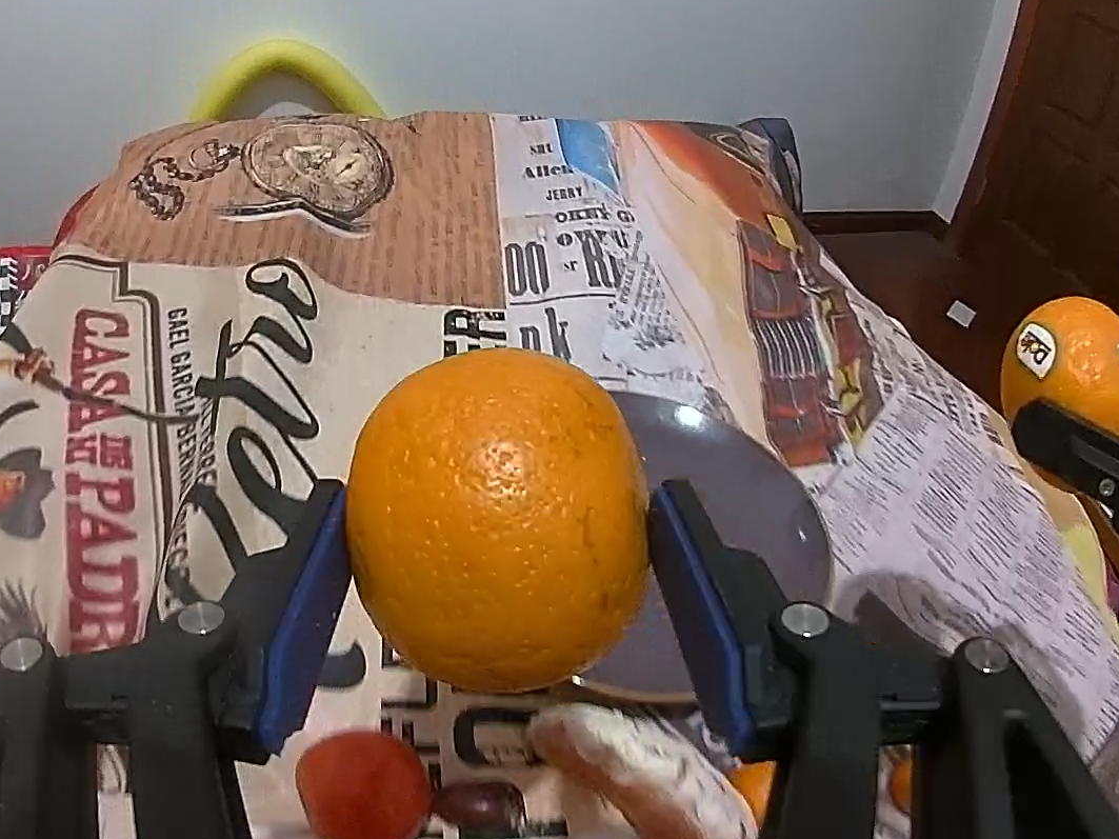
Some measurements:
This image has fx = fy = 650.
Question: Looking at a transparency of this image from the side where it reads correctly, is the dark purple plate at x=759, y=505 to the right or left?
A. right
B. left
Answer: A

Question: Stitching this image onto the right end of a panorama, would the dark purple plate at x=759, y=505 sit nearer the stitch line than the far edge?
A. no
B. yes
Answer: A

